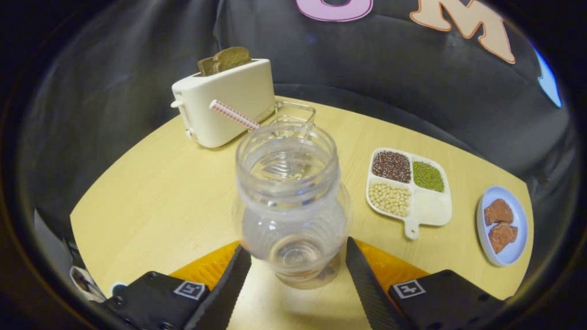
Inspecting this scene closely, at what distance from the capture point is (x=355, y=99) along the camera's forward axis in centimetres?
57.1

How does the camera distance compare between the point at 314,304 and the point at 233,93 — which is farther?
the point at 233,93

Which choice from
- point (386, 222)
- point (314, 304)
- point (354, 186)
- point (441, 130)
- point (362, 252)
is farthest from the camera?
point (441, 130)

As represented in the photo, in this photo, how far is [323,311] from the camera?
149 millimetres

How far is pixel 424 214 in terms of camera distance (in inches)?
8.27

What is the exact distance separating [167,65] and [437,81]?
99.9cm

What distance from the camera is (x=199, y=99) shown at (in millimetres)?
297

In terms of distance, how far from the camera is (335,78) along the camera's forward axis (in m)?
0.559

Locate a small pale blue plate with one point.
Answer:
[510, 249]

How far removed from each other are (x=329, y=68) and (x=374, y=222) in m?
0.556

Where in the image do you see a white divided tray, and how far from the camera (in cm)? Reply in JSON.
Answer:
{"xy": [433, 208], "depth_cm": 21.4}

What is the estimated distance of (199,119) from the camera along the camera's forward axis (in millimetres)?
328

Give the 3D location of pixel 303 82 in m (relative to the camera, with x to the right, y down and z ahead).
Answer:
(0.031, -0.355, 0.648)

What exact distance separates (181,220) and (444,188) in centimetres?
43.0

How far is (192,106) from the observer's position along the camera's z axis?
1.003 ft

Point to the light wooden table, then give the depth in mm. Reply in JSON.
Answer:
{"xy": [162, 199], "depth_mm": 292}

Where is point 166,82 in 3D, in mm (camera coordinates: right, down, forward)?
(-574, -426, 625)

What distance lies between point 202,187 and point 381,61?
0.574 m

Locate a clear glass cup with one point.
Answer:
[294, 222]

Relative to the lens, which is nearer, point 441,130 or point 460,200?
point 460,200

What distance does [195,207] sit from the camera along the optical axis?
276mm

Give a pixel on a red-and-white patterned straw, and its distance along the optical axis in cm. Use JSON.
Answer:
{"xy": [233, 114], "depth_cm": 22.3}
